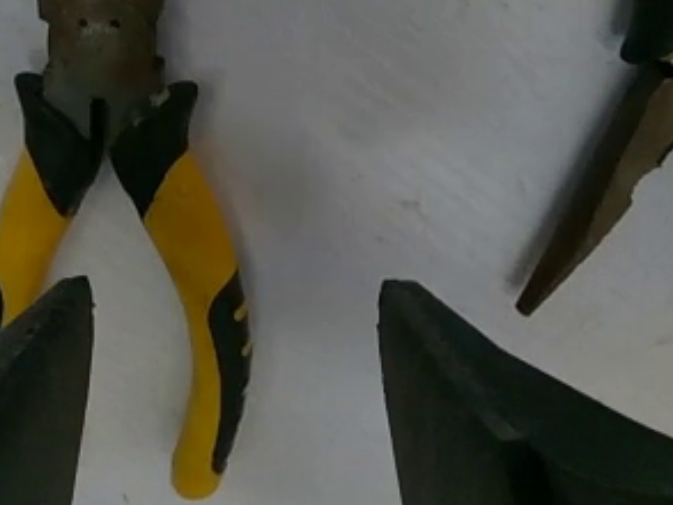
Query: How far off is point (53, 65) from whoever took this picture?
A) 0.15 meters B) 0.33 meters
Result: A
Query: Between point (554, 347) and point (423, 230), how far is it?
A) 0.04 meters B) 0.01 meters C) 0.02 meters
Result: A
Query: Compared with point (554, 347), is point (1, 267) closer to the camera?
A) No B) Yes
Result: B
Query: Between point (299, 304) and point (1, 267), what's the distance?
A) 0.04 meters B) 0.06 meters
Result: B
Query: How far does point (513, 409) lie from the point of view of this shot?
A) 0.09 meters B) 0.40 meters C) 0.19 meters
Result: A
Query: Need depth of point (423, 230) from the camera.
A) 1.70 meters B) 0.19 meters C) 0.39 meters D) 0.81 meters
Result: B
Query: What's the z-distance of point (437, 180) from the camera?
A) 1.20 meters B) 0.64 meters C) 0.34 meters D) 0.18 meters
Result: D
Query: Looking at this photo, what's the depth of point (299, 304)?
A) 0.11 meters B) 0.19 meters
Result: B
